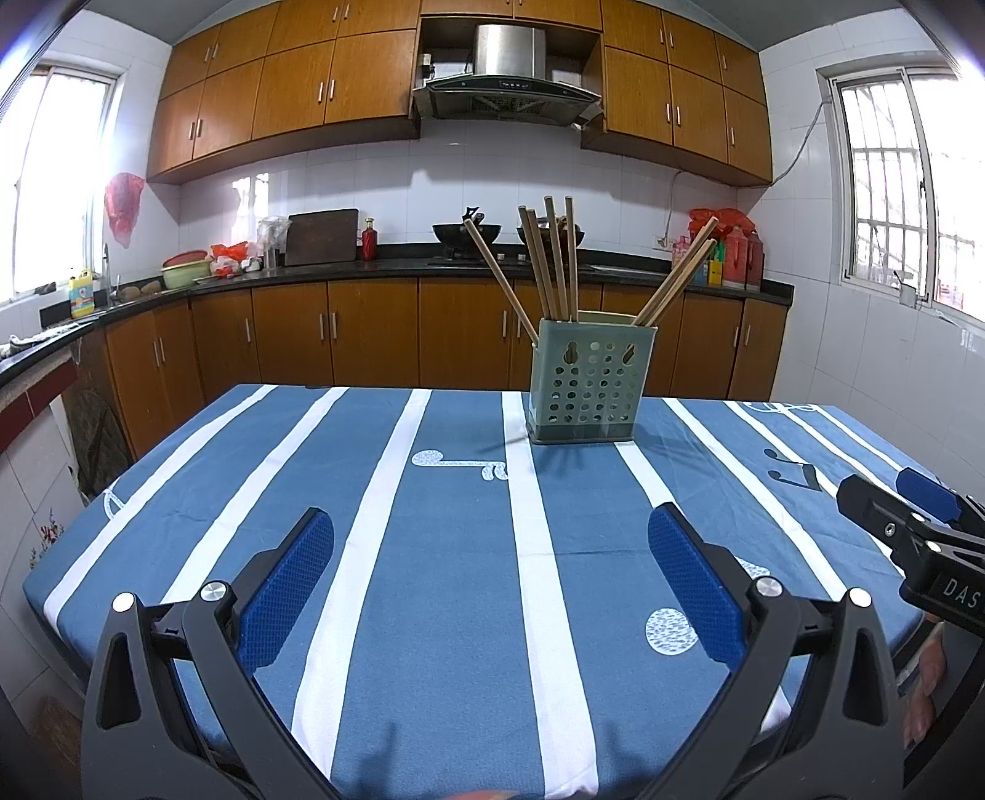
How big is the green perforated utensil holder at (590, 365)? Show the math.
Physical span ≈ 15.6 cm
Opposite edges: (582, 442), (598, 312)
Span in pixels = √((598 − 582)² + (442 − 312)²) = 131 px
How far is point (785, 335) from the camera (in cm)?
163.1
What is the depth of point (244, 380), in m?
1.500
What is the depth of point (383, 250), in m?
1.863
